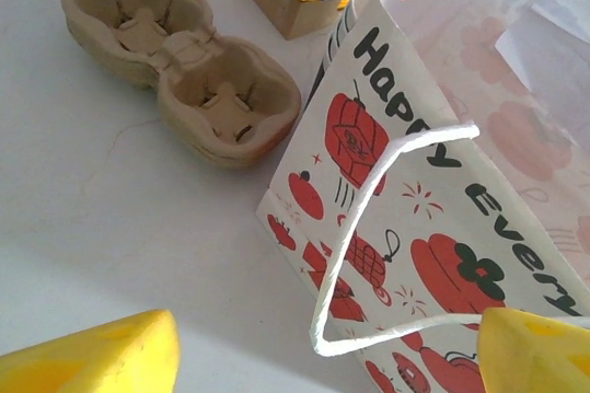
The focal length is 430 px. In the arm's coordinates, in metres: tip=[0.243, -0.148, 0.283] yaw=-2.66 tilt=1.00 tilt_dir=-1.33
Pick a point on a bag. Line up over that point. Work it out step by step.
Bag: pixel (500, 218)
Going straight down, the gripper lands at: (202, 389)
Gap right in the image ≈ 0.080 m
Gap up in the image ≈ 0.048 m
Image right, in the arm's axes = (cos(yaw), sin(yaw)) = (cos(-2.66), sin(-2.66)) = (-0.886, -0.463)
Image up, in the arm's axes = (-sin(yaw), cos(yaw)) = (0.463, -0.886)
Move = gap right × image right + gap up × image up = 0.080 × (-0.886, -0.463) + 0.048 × (0.463, -0.886) = (-0.049, -0.080) m
New position = tip + move = (0.243, -0.148) + (-0.049, -0.080) = (0.194, -0.228) m
Distance to move = √((-0.049)² + (-0.080)²) = 0.094 m
Lined up already (within 0.02 m)? 0.094 ≥ 0.02, so no
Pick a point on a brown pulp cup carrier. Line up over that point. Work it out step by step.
Brown pulp cup carrier: pixel (134, 12)
Going straight down, the gripper lands at: (202, 389)
Gap right in the image ≈ -0.105 m
Gap up in the image ≈ 0.311 m
Image right, in the arm's axes = (cos(yaw), sin(yaw)) = (cos(-2.66), sin(-2.66)) = (-0.886, -0.463)
Image up, in the arm's axes = (-sin(yaw), cos(yaw)) = (0.463, -0.886)
Move = gap right × image right + gap up × image up = -0.105 × (-0.886, -0.463) + 0.311 × (0.463, -0.886) = (0.237, -0.227) m
New position = tip + move = (0.243, -0.148) + (0.237, -0.227) = (0.480, -0.375) m
Distance to move = √(0.237² + (-0.227)²) = 0.328 m
Lined up already (within 0.02 m)? 0.328 ≥ 0.02, so no
